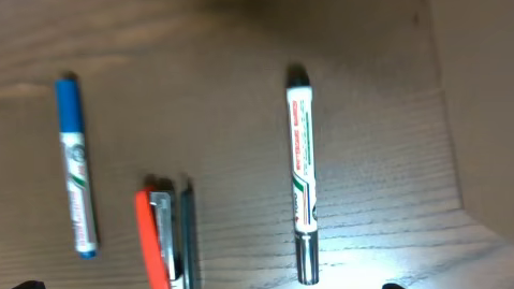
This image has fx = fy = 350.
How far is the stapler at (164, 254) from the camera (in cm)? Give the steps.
Real size ~ 3.8 cm
Edges: (144, 256), (196, 253)
Size in pixels = sqrt((196 - 144)**2 + (256 - 253)**2) = 52 px
Distance from the camera = focal length * real size / size in pixels = 350 * 3.8 / 52 = 25.6 cm
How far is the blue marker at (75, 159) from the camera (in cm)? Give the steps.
Real size ~ 14.0 cm
Edges: (65, 76), (87, 258)
Size in pixels = sqrt((87 - 65)**2 + (258 - 76)**2) = 183 px
Distance from the camera = focal length * real size / size in pixels = 350 * 14.0 / 183 = 26.8 cm
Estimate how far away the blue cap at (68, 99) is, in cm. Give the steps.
Real size ~ 4.0 cm
Edges: (66, 78), (72, 133)
Size in pixels = sqrt((72 - 66)**2 + (133 - 78)**2) = 55 px
Distance from the camera = focal length * real size / size in pixels = 350 * 4.0 / 55 = 25.5 cm
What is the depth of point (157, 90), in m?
0.250
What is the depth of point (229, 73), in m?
0.235
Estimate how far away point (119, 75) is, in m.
0.255
